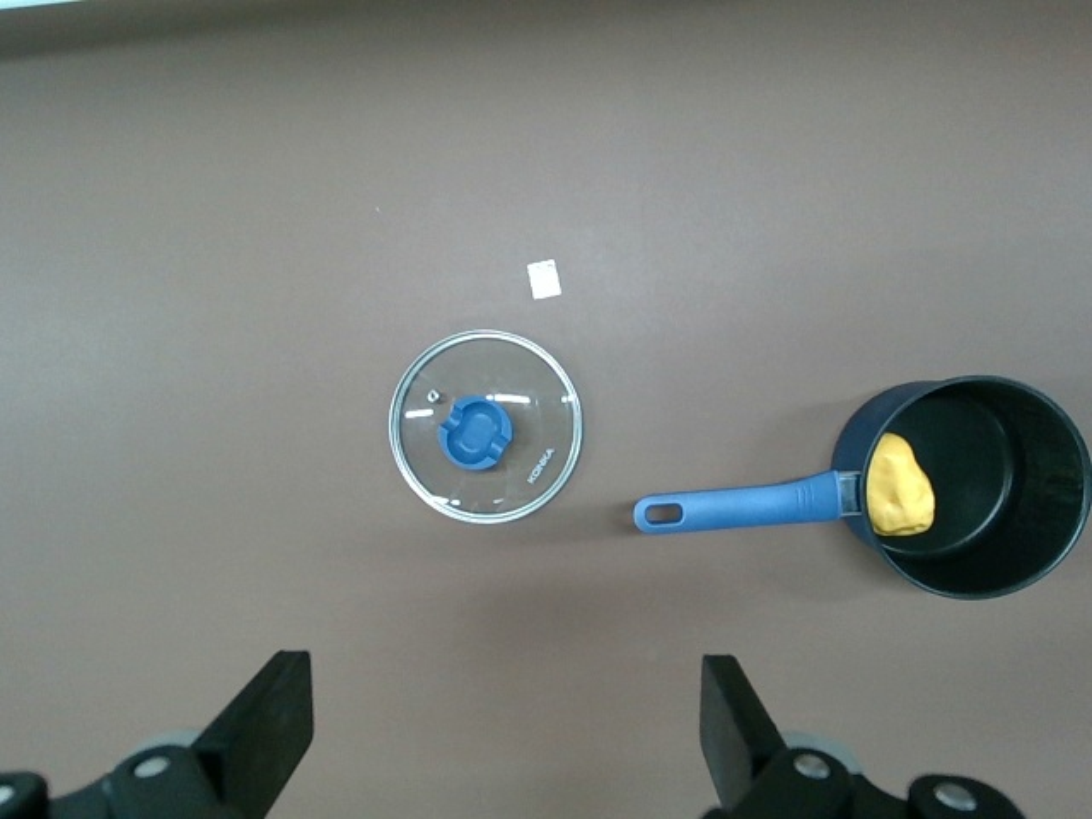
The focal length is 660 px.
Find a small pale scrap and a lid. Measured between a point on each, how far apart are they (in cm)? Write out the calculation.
Small pale scrap: pixel (543, 272), depth ≈ 58.1 cm
Lid: pixel (487, 427), depth ≈ 54.5 cm
Gap across the image ≈ 14.3 cm
Depth gap = 58.1 - 54.5 = 3.6 cm
Total distance = √(gap across the image² + depth gap²) = √(14.3² + 3.6²) = 14.7 cm
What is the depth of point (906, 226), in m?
0.561
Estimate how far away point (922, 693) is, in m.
0.589
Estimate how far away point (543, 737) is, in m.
0.611
